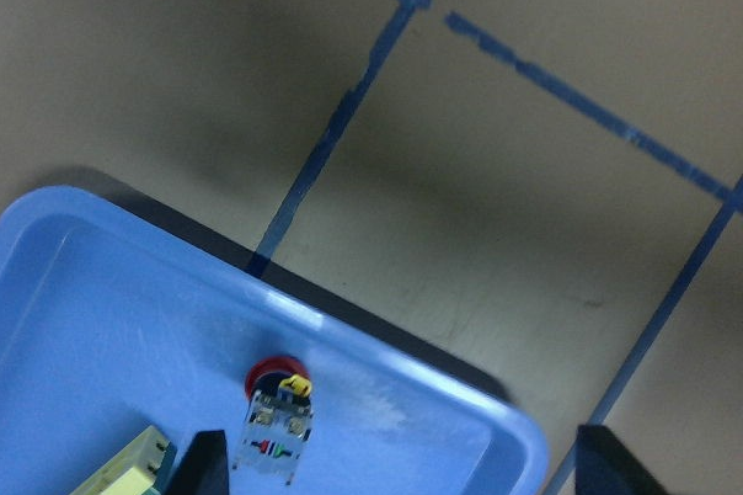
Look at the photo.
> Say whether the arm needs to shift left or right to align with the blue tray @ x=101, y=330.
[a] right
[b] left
b
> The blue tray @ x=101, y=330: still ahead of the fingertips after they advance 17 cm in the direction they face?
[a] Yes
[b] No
b
